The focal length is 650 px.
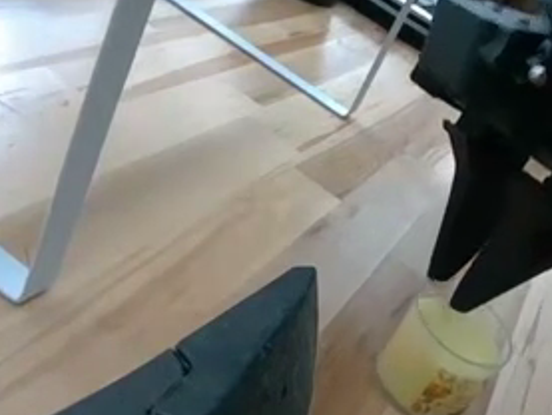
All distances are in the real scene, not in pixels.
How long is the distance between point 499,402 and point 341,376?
0.299 ft

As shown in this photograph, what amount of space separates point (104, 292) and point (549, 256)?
19.6 centimetres

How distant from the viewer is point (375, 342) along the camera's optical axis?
329 millimetres

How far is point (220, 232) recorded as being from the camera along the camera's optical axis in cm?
35.3

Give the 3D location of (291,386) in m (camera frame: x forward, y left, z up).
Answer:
(0.092, -0.003, -0.025)

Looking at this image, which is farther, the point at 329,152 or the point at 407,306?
the point at 329,152

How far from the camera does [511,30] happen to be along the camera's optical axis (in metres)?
0.228

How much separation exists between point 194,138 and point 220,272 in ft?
0.379

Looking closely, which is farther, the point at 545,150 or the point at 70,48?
the point at 70,48

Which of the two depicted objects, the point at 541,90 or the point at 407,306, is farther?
the point at 407,306

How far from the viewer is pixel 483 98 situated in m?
0.242

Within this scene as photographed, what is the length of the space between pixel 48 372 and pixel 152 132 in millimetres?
180

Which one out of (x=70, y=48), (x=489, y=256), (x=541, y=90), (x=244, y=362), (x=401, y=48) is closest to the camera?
(x=244, y=362)

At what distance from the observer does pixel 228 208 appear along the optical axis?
1.221 feet

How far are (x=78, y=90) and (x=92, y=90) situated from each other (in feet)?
0.667

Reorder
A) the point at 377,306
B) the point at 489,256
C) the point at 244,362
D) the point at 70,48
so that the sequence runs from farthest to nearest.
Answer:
the point at 70,48, the point at 377,306, the point at 489,256, the point at 244,362

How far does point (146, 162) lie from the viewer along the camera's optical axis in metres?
0.377

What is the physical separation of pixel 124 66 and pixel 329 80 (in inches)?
14.68

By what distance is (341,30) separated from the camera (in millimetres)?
694

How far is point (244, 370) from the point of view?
7.4cm

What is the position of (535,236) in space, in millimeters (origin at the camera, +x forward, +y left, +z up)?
(269, -113, -13)

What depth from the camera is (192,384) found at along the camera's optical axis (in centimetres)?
7.1

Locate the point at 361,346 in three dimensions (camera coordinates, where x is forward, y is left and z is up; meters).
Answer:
(0.323, -0.044, -0.069)
